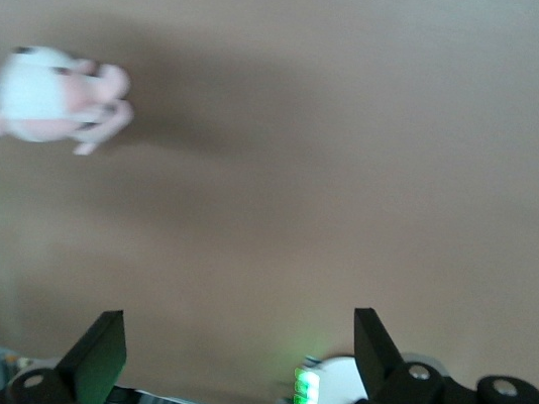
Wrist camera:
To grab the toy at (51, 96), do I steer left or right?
It's left for the toy at (51, 96).
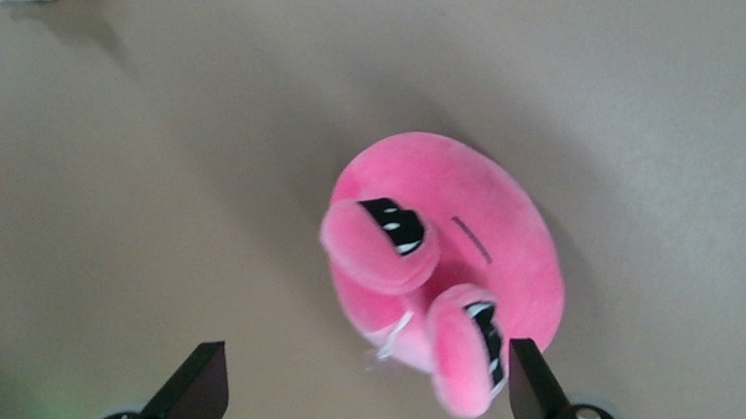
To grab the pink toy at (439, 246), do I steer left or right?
It's right for the pink toy at (439, 246).
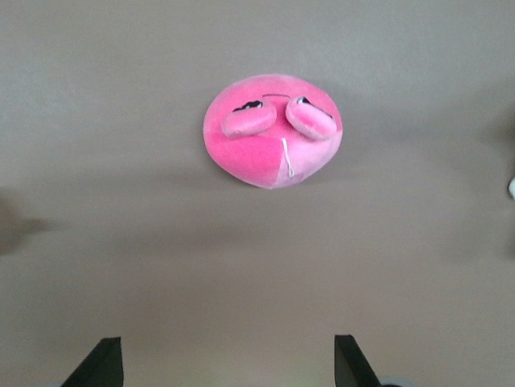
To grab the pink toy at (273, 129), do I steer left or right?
It's right for the pink toy at (273, 129).
